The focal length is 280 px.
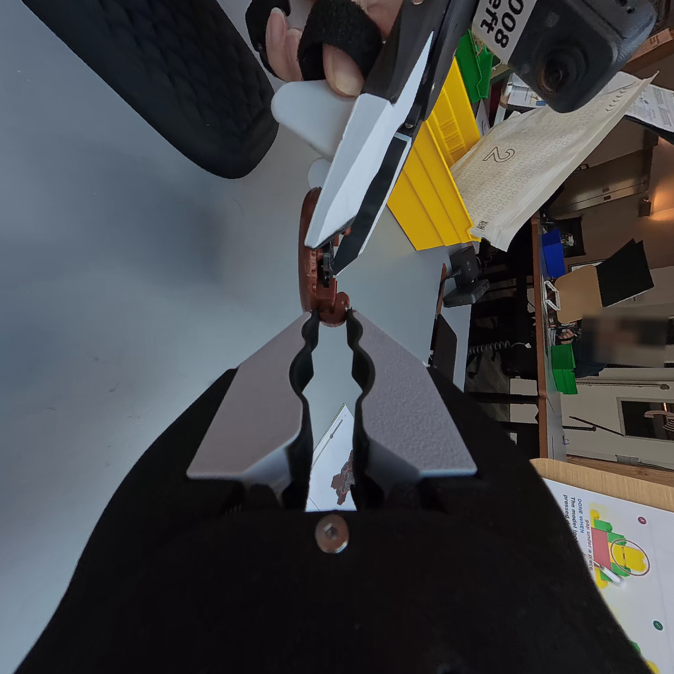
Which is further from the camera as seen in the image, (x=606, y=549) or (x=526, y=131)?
(x=526, y=131)

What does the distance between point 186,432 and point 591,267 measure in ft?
7.66

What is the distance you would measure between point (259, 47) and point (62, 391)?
228 mm

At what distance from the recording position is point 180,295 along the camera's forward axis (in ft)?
0.66

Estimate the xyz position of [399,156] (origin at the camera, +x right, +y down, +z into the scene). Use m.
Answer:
(0.039, -0.114, 0.179)

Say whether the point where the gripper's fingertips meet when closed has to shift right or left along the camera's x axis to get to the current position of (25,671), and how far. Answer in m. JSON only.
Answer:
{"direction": "left", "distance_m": 0.042}

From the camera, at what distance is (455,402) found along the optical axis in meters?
0.08

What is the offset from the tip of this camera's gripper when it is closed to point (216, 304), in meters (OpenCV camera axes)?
(-0.093, -0.012, 0.068)

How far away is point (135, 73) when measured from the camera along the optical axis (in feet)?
0.59

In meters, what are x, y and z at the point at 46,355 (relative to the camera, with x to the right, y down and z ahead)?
(-0.154, 0.010, 0.150)

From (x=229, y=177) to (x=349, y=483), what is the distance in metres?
0.33

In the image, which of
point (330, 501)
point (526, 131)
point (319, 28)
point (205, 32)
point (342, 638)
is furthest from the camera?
point (526, 131)

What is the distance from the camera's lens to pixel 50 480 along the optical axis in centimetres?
14.7

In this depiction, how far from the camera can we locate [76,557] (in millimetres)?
152

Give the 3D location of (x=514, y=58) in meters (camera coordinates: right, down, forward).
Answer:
(0.100, -0.156, 0.159)

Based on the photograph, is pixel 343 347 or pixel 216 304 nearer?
pixel 216 304

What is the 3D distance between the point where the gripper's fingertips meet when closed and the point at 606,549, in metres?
0.40

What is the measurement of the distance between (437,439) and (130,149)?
25.0 centimetres

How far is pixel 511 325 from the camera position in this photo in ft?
5.92

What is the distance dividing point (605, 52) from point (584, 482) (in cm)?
40.1

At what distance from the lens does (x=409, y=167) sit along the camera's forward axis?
0.36m

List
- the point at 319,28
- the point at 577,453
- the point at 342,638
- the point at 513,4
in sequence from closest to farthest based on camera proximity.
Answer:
the point at 342,638
the point at 319,28
the point at 513,4
the point at 577,453

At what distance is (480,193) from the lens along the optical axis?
417mm

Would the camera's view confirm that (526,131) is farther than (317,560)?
Yes

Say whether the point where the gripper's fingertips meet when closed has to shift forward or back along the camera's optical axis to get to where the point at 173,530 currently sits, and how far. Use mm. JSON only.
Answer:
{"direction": "back", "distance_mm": 99}

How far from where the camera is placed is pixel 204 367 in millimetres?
210

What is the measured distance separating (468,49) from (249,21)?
51.8 centimetres
